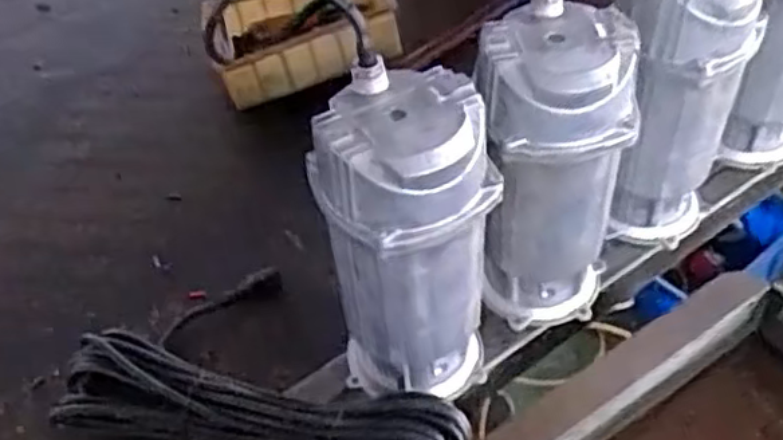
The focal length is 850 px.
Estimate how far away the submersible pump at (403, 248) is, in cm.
70.0
